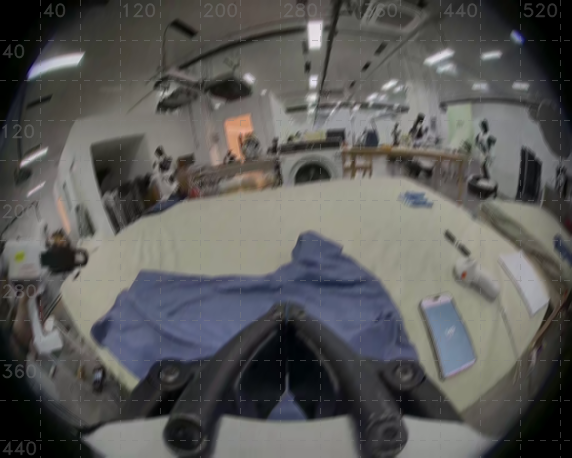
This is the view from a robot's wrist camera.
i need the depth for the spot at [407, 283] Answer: 0.273m
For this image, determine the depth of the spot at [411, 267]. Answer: 0.307m
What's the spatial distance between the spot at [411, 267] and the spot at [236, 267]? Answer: 0.424m
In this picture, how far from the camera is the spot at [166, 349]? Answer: 0.207m
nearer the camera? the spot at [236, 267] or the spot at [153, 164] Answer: the spot at [236, 267]
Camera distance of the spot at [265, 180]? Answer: 2.132m
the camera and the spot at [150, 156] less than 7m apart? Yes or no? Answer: yes
